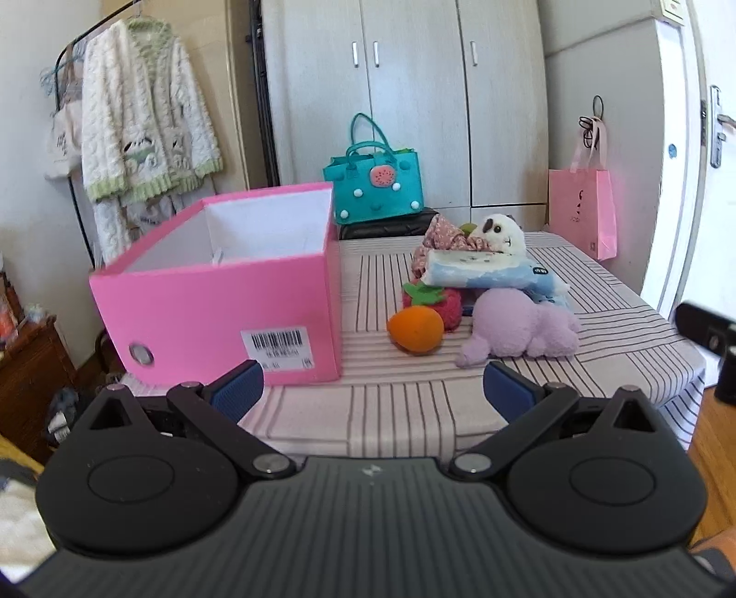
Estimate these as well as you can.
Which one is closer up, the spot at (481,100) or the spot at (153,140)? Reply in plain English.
The spot at (153,140).
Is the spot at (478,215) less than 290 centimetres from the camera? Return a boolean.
True
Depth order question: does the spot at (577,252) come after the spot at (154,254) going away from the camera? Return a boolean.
True
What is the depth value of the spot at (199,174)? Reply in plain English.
109.0 centimetres, roughly.
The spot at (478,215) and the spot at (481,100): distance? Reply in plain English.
Best guess: 45.0 centimetres.
